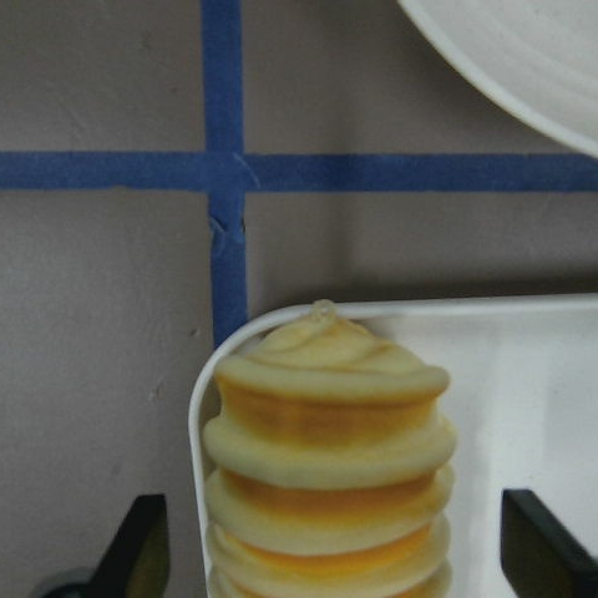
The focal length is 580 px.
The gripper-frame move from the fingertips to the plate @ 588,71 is 6.1cm right, 11.4cm up and 0.8cm back.
